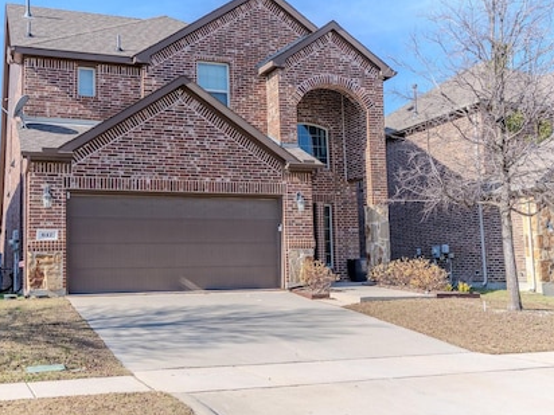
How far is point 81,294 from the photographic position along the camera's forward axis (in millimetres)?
14515

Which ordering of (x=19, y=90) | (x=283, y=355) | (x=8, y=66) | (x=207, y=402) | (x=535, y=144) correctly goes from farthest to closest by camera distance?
(x=8, y=66)
(x=19, y=90)
(x=535, y=144)
(x=283, y=355)
(x=207, y=402)

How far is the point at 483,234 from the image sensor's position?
20.7 meters

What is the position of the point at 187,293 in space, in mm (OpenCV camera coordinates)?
(-2222, 2135, 15422)

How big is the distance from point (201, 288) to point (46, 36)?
8812mm

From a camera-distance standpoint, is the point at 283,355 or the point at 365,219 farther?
the point at 365,219

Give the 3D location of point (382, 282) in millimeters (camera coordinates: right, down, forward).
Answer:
(3022, 2168, 18295)

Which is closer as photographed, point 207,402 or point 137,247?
point 207,402

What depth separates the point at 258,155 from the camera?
16.7 meters

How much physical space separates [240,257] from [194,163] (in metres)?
2.76

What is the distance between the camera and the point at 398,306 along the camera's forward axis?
14008 millimetres

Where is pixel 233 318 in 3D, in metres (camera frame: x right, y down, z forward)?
(-0.87, 2.20, 12.32)

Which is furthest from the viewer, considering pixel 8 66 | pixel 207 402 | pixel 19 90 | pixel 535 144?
pixel 8 66

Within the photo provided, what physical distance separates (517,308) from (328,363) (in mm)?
6382

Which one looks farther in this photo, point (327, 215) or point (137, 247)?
point (327, 215)

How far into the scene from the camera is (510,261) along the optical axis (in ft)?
46.3

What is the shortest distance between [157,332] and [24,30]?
39.5ft

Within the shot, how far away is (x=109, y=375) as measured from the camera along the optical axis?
792cm

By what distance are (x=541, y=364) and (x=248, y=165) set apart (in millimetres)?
8917

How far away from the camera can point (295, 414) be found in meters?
6.67

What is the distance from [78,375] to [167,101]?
9.25m

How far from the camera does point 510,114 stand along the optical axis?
46.4 ft

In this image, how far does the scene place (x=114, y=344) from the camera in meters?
9.70
